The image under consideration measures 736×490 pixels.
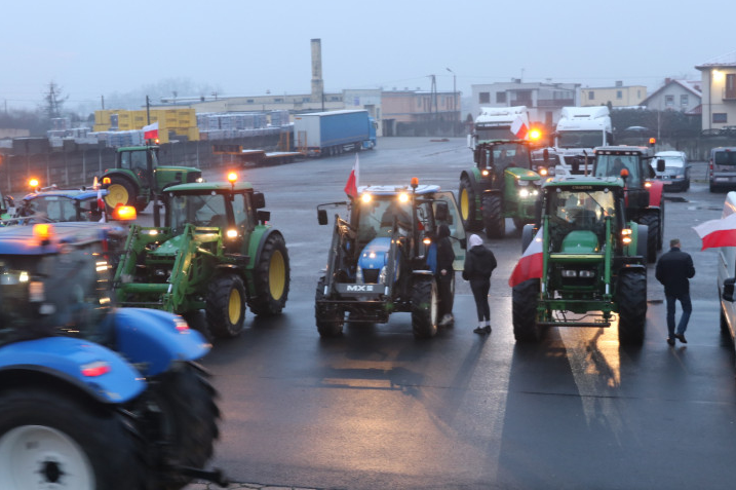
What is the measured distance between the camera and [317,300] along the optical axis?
13784 millimetres

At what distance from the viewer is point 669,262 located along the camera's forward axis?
13.3m

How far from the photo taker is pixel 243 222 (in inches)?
607

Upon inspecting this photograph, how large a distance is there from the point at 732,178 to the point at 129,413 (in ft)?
108

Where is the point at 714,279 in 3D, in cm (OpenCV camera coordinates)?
(680, 68, 1847)

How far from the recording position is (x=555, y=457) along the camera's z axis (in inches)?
352

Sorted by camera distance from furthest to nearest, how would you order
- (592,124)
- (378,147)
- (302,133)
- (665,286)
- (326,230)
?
(378,147) > (302,133) > (592,124) > (326,230) > (665,286)

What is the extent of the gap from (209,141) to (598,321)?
46680 mm

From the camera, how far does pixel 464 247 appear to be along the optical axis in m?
16.8

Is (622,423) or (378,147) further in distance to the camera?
(378,147)

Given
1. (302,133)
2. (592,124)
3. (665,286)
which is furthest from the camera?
(302,133)

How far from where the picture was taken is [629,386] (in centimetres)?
1135

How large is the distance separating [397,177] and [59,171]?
49.8 ft

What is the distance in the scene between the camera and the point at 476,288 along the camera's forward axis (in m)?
14.2

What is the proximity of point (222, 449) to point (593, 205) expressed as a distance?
7.92 meters

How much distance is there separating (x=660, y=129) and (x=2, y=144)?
4264cm

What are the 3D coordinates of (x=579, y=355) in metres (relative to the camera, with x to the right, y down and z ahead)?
(2.88, 1.51, 12.89)

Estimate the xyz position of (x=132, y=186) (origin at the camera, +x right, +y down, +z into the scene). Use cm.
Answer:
(-813, -202, 3356)

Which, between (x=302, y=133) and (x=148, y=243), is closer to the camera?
(x=148, y=243)

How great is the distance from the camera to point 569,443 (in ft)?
30.6

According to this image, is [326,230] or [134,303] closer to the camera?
[134,303]

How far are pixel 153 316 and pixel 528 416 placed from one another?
430 centimetres

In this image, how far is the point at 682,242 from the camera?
23211 mm
